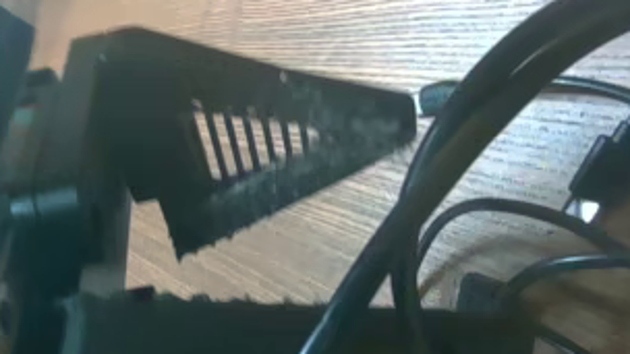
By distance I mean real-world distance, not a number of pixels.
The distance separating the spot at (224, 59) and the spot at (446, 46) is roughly 9.9 cm.
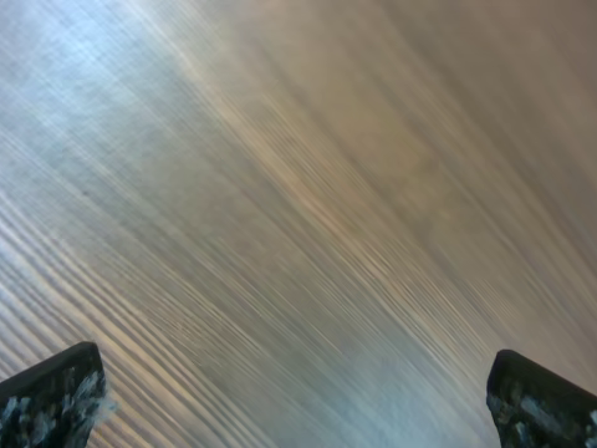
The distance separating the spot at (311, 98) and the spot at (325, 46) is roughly 3.7 cm.
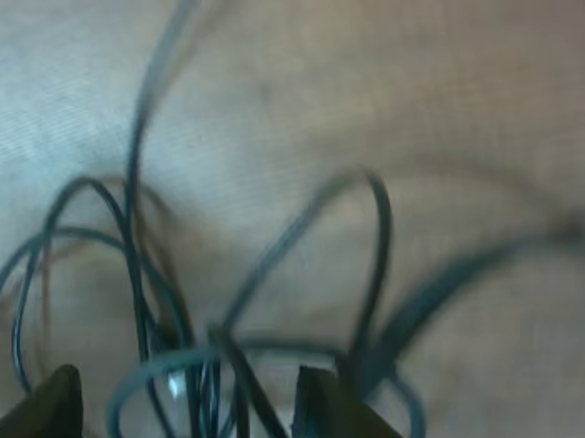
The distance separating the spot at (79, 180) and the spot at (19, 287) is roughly 6.3 cm.
